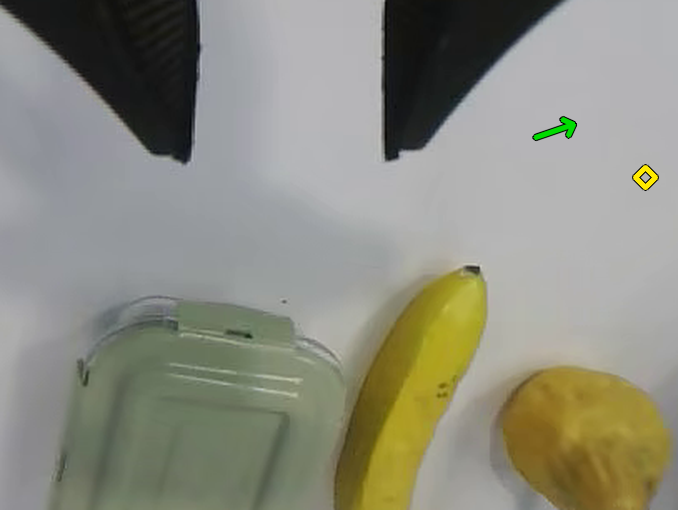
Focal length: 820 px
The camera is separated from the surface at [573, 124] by 13.9 inches.
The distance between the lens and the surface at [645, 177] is 14.7 inches.
